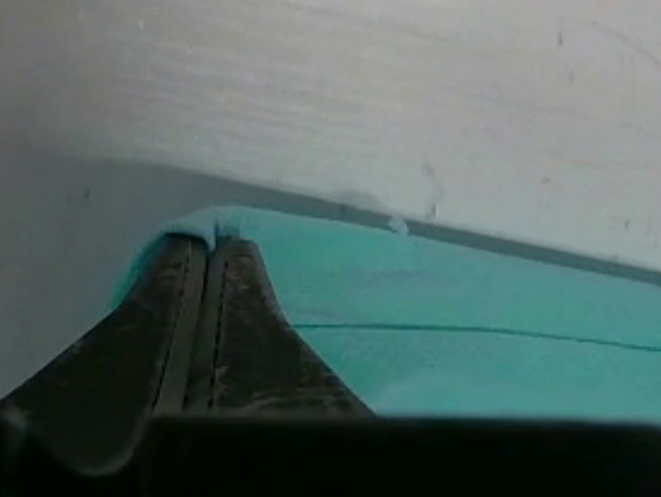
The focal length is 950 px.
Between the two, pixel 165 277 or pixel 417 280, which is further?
pixel 417 280

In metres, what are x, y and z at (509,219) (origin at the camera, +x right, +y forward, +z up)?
(0.035, 0.193, 0.006)

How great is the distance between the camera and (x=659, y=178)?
198 mm

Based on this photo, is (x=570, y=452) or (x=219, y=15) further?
(x=219, y=15)

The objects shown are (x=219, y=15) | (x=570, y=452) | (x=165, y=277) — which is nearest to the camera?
(x=570, y=452)

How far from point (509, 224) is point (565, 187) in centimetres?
1.3

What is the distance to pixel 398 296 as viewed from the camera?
190mm

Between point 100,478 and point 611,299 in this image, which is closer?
point 100,478

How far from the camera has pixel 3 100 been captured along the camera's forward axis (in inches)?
6.19

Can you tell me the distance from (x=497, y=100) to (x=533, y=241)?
3.2 centimetres

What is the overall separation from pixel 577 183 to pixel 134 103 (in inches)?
3.51

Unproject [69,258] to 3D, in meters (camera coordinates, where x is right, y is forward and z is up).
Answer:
(-0.048, 0.172, -0.002)

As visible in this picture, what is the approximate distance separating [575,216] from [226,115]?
0.247 ft

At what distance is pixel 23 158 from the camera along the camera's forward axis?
6.39 inches

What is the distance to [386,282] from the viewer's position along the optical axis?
0.619ft

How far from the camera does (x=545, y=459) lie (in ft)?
0.116

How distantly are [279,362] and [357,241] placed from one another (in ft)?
0.296

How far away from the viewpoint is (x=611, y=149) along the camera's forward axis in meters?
0.192

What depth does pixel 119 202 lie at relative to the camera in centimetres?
17.0

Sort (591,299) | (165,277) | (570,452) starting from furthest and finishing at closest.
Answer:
(591,299), (165,277), (570,452)

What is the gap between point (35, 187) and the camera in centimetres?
16.5

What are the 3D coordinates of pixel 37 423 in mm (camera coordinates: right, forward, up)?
(-24, 78, -14)

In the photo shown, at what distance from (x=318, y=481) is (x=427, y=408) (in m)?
0.171
